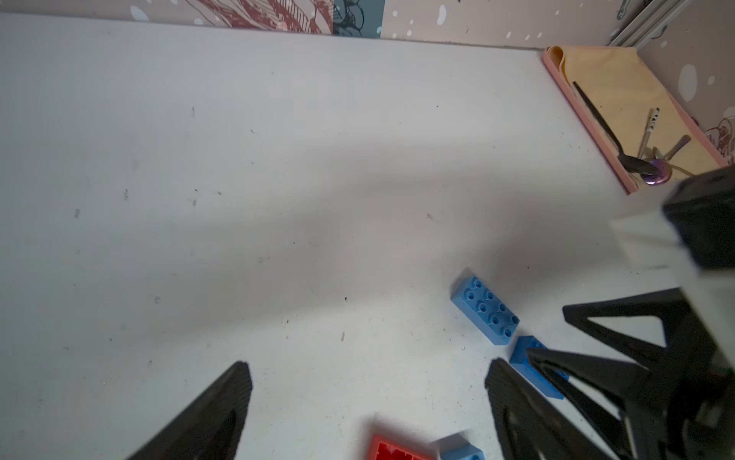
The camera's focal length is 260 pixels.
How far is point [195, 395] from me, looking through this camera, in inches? Looks like 8.2 inches.
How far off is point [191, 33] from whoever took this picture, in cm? Estimated at 35.7 centimeters.
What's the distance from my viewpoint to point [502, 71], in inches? Depth: 18.3 inches.
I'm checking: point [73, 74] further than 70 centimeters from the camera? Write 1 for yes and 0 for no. 0
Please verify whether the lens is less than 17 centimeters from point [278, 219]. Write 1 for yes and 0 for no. 0
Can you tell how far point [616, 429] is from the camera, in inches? About 5.6 inches from the camera.
